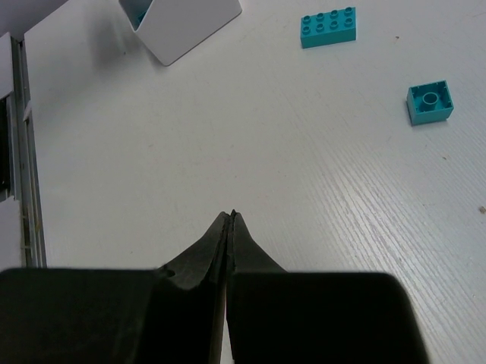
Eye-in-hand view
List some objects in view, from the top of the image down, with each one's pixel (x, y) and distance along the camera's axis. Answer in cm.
teal toy brick: [333, 26], 34.2 cm
white box: [169, 29], 40.2 cm
teal toy brick: [432, 102], 28.8 cm

